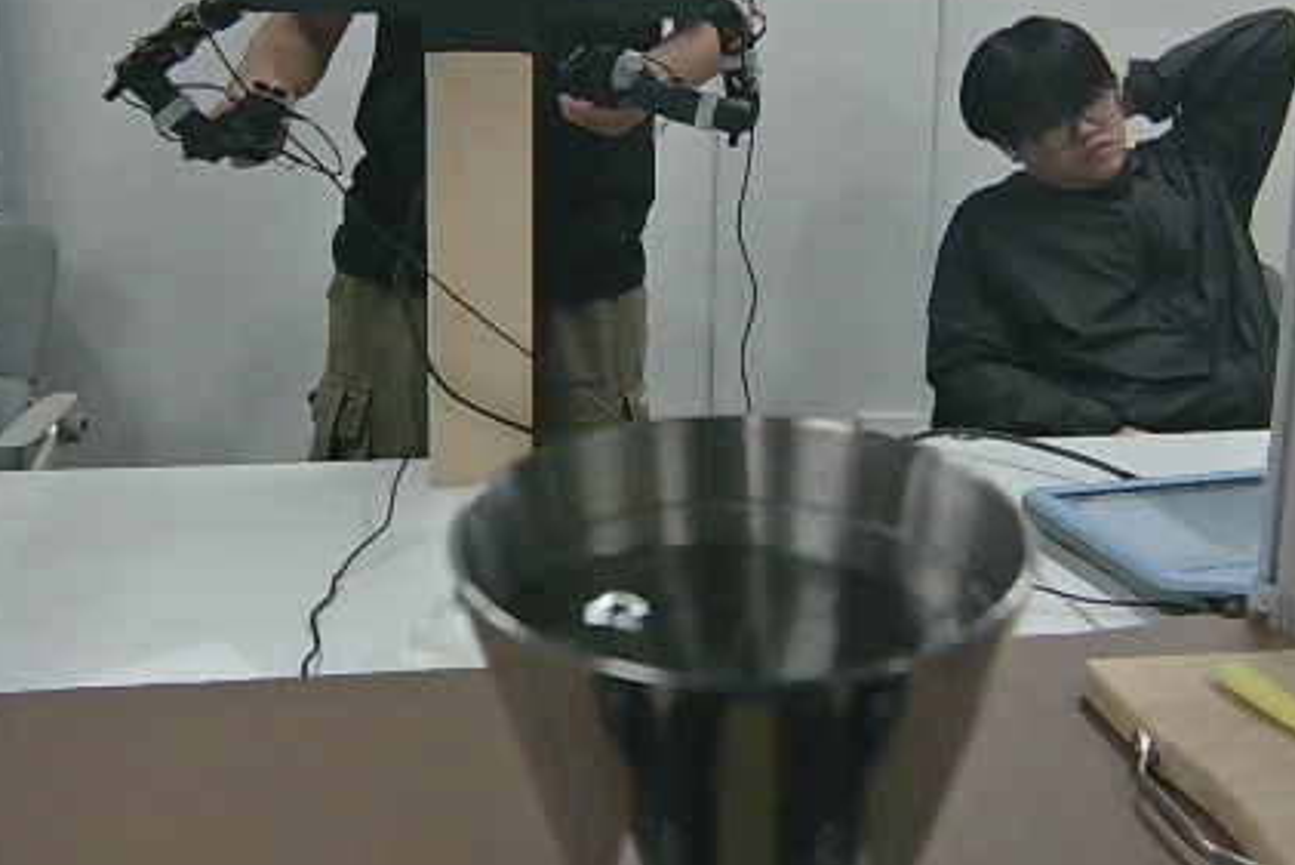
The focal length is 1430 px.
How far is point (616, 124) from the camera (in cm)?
156.6
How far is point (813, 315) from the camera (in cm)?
273.0
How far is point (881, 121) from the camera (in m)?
2.69
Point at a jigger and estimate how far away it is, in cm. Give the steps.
Position in the image: (752, 709)
Opposite edges: (506, 703), (976, 703)
Span in pixels = 976 - 506 = 470 px
Real span ≈ 7.3 cm
Depth = focal length × real span / span in pixels = 1430 × 7.3 / 470 = 22.2 cm
